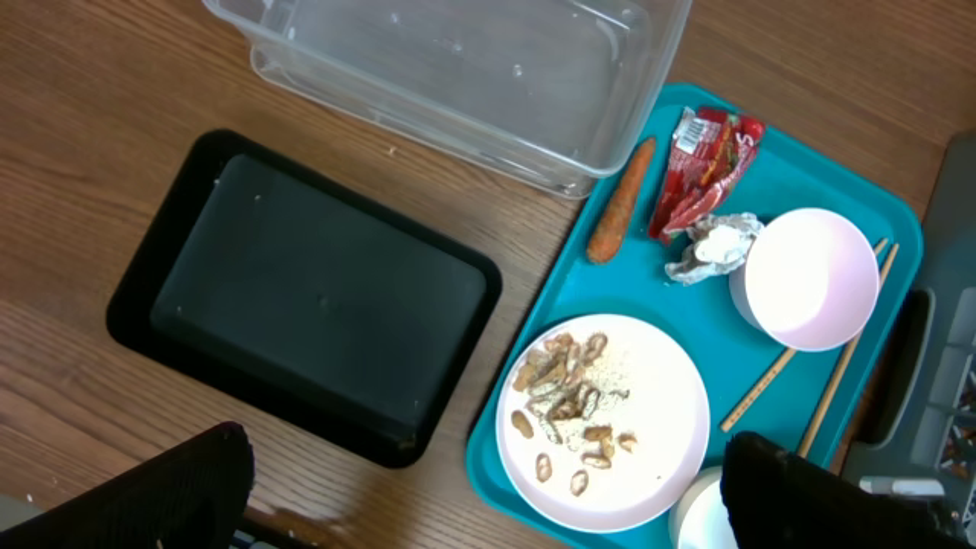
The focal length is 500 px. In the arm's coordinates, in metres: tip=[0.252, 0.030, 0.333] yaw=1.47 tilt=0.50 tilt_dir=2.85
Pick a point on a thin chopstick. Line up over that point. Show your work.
Thin chopstick: pixel (751, 397)
Spot straight below the gripper: (448, 328)
Offset right in the picture ~ 0.275 m
Offset up in the picture ~ -0.063 m
Picture right, in the arm's axes = (cos(yaw), sin(yaw)) = (cos(1.47), sin(1.47)) = (0.101, 0.995)
Picture up, in the arm's axes = (-sin(yaw), cos(yaw)) = (-0.995, 0.101)
Move = offset right * picture right + offset up * picture up = 0.275 * (0.101, 0.995) + (-0.063) * (-0.995, 0.101) = (0.090, 0.267) m
New position = tip + move = (0.252, 0.030) + (0.090, 0.267) = (0.342, 0.297) m
Length of the move = sqrt(0.090**2 + 0.267**2) = 0.282 m
Lined up already (within 0.02 m)? 0.282 >= 0.02, so no
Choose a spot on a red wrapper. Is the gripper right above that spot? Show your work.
Red wrapper: pixel (717, 138)
Spot straight below the gripper: (448, 328)
Offset right in the picture ~ 0.235 m
Offset up in the picture ~ 0.170 m
Picture right, in the arm's axes = (cos(yaw), sin(yaw)) = (cos(1.47), sin(1.47)) = (0.101, 0.995)
Picture up, in the arm's axes = (-sin(yaw), cos(yaw)) = (-0.995, 0.101)
Move = offset right * picture right + offset up * picture up = 0.235 * (0.101, 0.995) + 0.170 * (-0.995, 0.101) = (-0.145, 0.251) m
New position = tip + move = (0.252, 0.030) + (-0.145, 0.251) = (0.107, 0.281) m
Length of the move = sqrt((-0.145)**2 + 0.251**2) = 0.290 m
Lined up (within 0.02 m)? 0.290 >= 0.02, so no
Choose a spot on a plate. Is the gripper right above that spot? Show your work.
Plate: pixel (635, 490)
Spot straight below the gripper: (448, 328)
Offset right in the picture ~ 0.166 m
Offset up in the picture ~ -0.143 m
Picture right, in the arm's axes = (cos(yaw), sin(yaw)) = (cos(1.47), sin(1.47)) = (0.101, 0.995)
Picture up, in the arm's axes = (-sin(yaw), cos(yaw)) = (-0.995, 0.101)
Move = offset right * picture right + offset up * picture up = 0.166 * (0.101, 0.995) + (-0.143) * (-0.995, 0.101) = (0.159, 0.151) m
New position = tip + move = (0.252, 0.030) + (0.159, 0.151) = (0.411, 0.181) m
Length of the move = sqrt(0.159**2 + 0.151**2) = 0.219 m
Lined up (within 0.02 m)? 0.219 >= 0.02, so no
